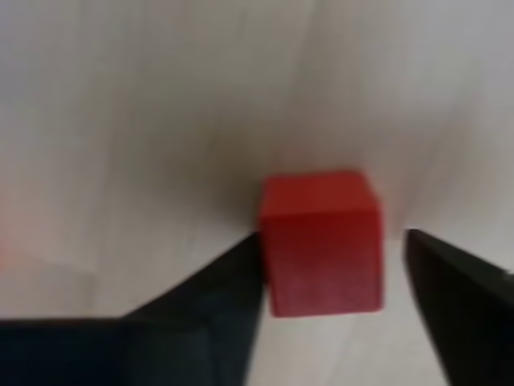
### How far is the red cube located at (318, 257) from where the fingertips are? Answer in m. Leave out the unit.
0.026

